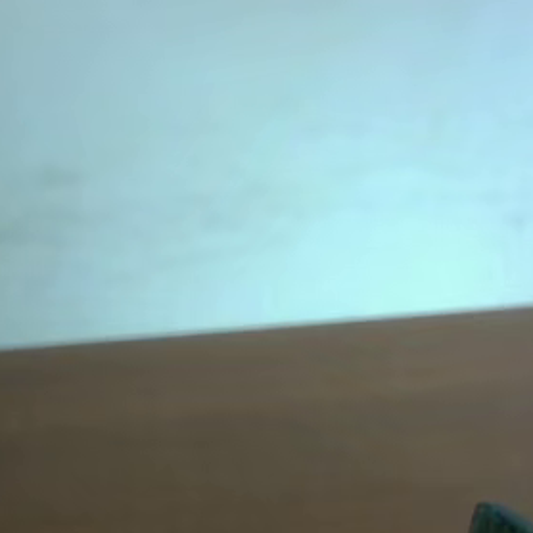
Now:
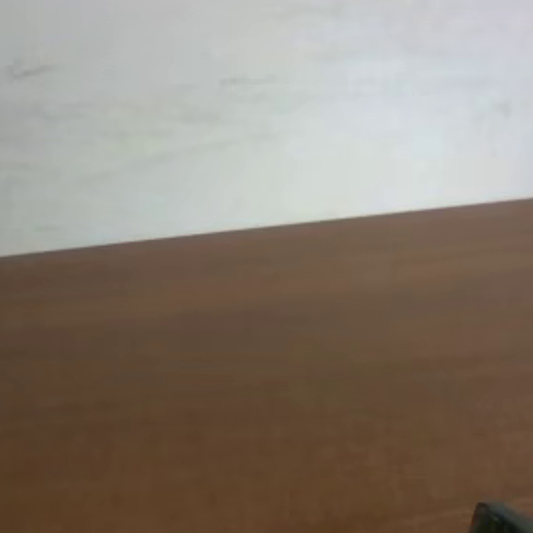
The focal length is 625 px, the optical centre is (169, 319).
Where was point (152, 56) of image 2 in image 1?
[180, 166]
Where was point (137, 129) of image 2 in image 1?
[163, 232]
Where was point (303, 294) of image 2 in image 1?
[321, 400]
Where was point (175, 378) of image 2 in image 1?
[195, 488]
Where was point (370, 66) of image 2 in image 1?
[388, 179]
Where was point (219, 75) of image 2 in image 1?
[243, 185]
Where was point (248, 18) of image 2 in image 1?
[272, 134]
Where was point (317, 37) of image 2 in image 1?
[337, 152]
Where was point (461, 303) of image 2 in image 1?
[476, 418]
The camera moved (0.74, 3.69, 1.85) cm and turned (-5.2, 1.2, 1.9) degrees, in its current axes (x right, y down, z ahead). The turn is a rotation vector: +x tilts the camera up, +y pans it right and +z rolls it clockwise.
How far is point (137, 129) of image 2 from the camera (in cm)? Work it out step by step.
Same point in image 1: (163, 232)
Lens distortion: small
Corrected for the turn = (163, 232) rotated by (5.2, -1.2, -1.9) degrees = (146, 174)
Disparity in y = 174 - 129 = 45 px
Pixels from centre = 174 - 319 = -145 px
Depth = (focal length * move down - pixels from centre * move ahead) / disparity = (625 * 3.69 - (-145) * 1.85) / 45 = (2306.25 - (-268.25)) / 45 = 2574.5 / 45 = 57.2 cm
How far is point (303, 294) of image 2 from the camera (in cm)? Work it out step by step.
Same point in image 1: (321, 400)
Lens distortion: small
Corrected for the turn = (321, 400) rotated by (5.2, -1.2, -1.9) degrees = (308, 338)
Disparity in y = 338 - 294 = 44 px
Pixels from centre = 338 - 319 = 19 px
Depth = (focal length * move down - pixels from centre * move ahead) / disparity = (625 * 3.69 - 19 * 1.85) / 44 = (2306.25 - 35.15) / 44 = 2271.1 / 44 = 51.6 cm
